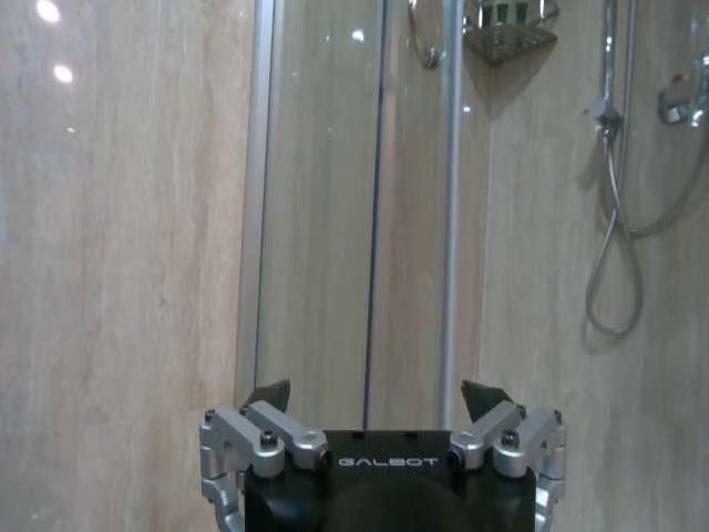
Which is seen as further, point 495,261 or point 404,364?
point 495,261

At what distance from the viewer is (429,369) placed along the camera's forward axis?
421 mm

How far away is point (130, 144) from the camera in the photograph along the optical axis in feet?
2.086

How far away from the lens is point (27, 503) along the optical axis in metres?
0.568

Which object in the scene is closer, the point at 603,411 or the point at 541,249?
the point at 603,411

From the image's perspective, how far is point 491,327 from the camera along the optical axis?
3.958ft

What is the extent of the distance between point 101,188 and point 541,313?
3.673 ft

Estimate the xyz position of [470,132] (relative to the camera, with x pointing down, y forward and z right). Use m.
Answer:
(-0.346, 1.207, 0.368)

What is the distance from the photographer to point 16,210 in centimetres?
55.2

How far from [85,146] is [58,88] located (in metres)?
0.074

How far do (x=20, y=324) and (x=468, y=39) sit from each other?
1.249m

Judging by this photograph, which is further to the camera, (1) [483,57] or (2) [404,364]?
(1) [483,57]

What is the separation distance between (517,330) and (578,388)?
0.676ft

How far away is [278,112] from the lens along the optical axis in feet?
2.484

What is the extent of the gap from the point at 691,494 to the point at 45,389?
129.5cm

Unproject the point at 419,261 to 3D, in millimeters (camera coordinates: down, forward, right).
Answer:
(-9, 436, 71)

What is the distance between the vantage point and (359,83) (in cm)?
50.5

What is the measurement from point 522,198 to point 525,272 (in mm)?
179

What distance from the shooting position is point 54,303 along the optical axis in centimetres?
58.1

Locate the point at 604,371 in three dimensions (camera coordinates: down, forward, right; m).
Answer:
(0.202, 0.956, 0.648)

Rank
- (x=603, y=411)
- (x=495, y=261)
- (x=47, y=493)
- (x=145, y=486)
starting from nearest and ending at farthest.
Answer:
(x=47, y=493) → (x=145, y=486) → (x=603, y=411) → (x=495, y=261)

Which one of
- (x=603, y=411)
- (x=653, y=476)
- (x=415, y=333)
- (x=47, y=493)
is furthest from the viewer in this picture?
(x=603, y=411)

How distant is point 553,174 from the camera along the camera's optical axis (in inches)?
43.36
